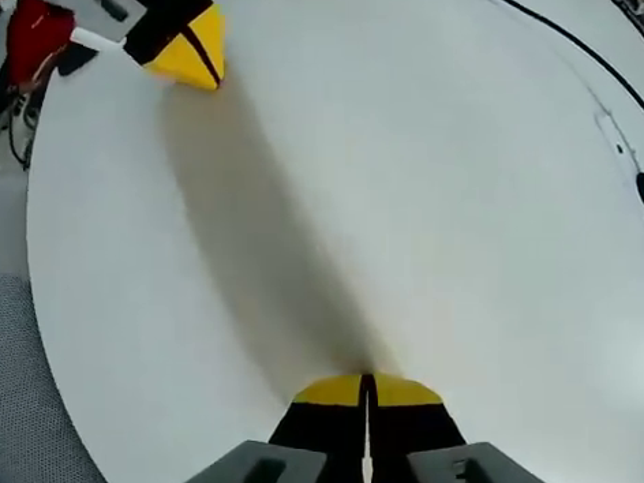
Query: What's the range from the camera to the table at (427, 173)?
Result: The table at (427, 173) sits about 0.163 m away.
Query: What's the distance from my viewpoint to the surface at (494, 296)?
Result: Maybe 0.147 m.
Query: Of the surface at (467, 56) and the surface at (328, 310), which is a longer way from the camera?
Result: It would be the surface at (467, 56).
